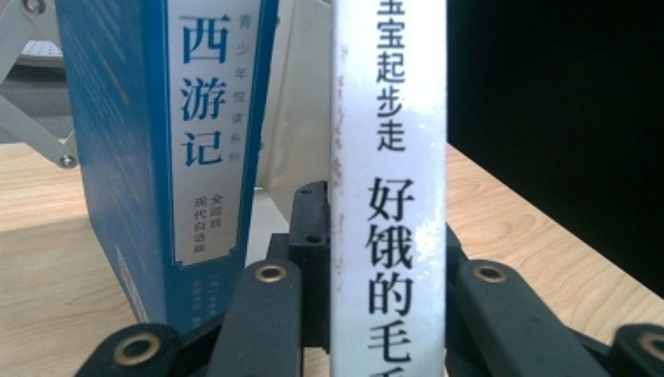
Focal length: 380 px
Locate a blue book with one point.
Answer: column 165, row 141
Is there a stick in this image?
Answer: No
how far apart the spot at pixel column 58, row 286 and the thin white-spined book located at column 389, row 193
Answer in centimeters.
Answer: 24.7
